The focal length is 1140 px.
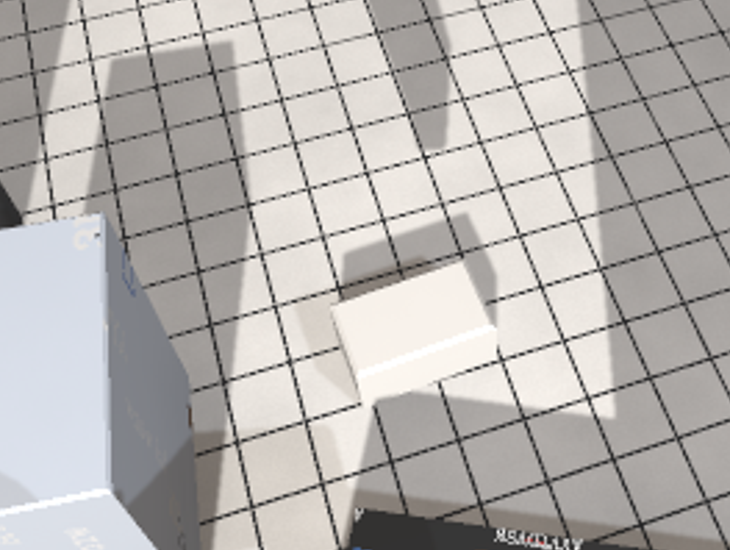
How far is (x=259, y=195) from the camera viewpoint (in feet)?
1.19

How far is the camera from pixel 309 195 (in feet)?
1.19

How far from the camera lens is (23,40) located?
1.336 feet

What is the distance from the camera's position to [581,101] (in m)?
0.37

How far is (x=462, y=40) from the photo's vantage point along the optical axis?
39.0 centimetres

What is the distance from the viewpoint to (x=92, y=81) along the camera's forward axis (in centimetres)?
39.4

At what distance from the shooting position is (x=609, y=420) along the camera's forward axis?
0.31m
